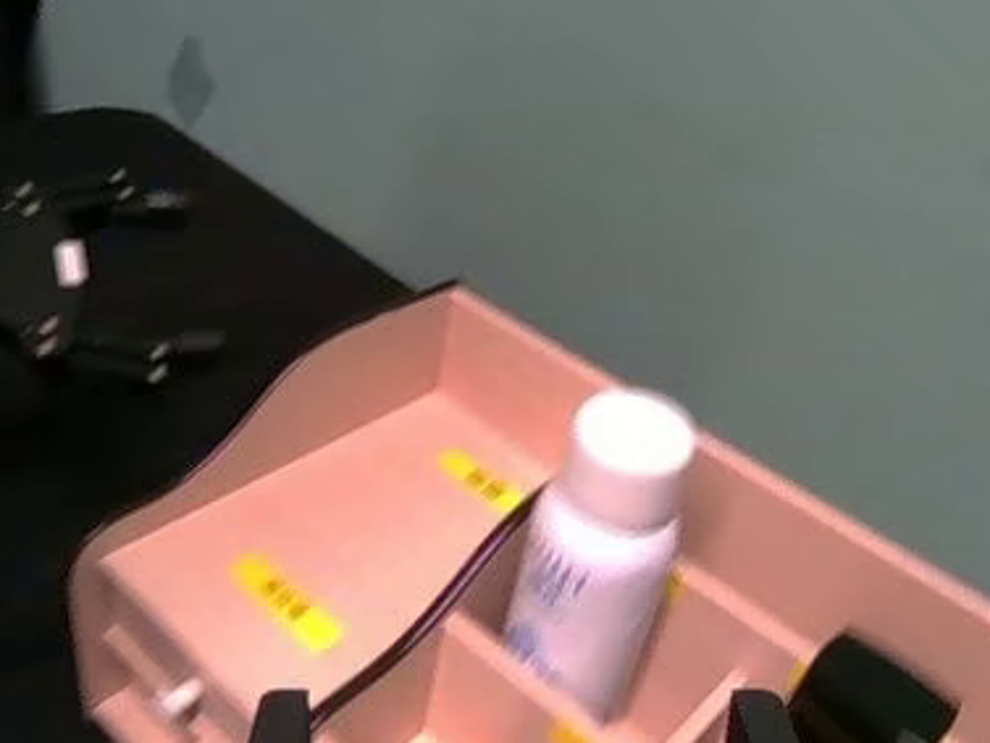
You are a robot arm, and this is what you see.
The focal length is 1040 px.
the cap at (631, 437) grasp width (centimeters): 3.1
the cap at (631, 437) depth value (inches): 11.3
